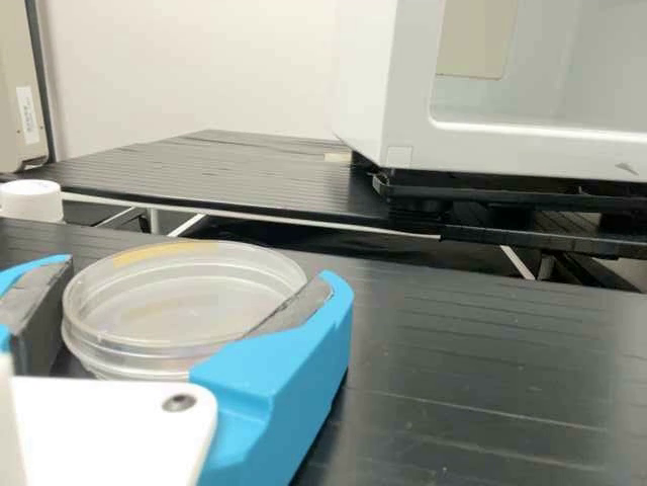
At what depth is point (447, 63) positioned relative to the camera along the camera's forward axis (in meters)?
0.576

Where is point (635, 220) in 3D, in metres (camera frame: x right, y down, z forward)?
(0.252, -0.018, 0.369)

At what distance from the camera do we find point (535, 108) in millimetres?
587

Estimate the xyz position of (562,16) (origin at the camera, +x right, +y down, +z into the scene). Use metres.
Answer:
(0.288, -0.271, 0.551)

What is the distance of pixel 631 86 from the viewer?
1.576 ft

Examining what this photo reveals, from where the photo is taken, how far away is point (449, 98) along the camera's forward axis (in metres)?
0.589

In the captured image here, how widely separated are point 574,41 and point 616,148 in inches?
11.36

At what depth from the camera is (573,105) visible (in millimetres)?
563

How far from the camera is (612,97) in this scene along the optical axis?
1.656 ft

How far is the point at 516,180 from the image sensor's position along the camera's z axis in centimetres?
37.1

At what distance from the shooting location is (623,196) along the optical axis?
36.5 centimetres

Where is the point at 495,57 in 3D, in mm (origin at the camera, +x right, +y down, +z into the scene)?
(215, -230, 570)

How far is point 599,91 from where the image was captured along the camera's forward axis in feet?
1.720
